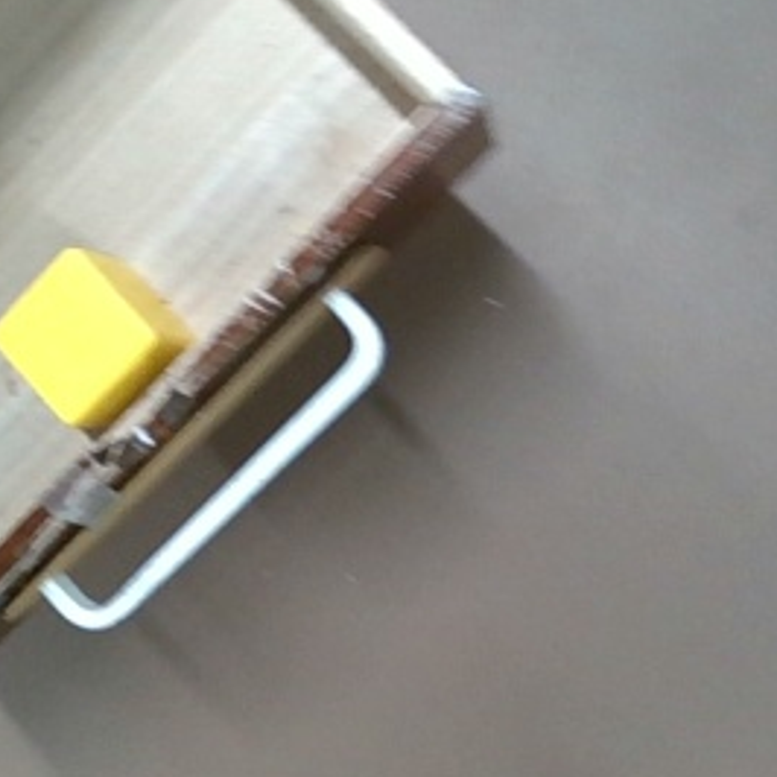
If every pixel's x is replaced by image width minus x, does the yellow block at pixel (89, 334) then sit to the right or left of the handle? right
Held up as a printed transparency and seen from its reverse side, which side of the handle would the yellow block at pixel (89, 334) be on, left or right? right
